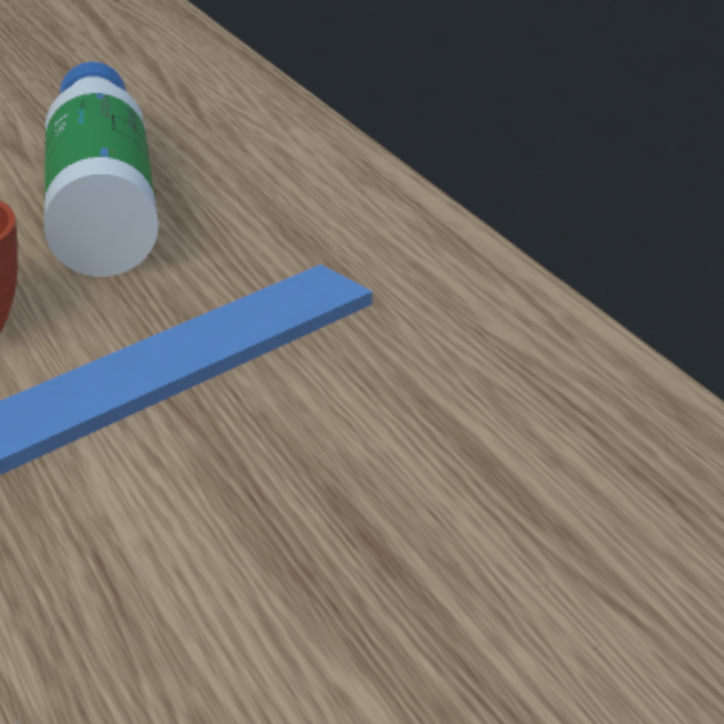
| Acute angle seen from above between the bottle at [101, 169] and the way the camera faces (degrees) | 12° |
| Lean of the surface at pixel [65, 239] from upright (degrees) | 0° |
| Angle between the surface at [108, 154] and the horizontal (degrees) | 14° |
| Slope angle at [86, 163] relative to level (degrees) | 10° |
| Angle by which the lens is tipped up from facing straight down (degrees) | 58° |
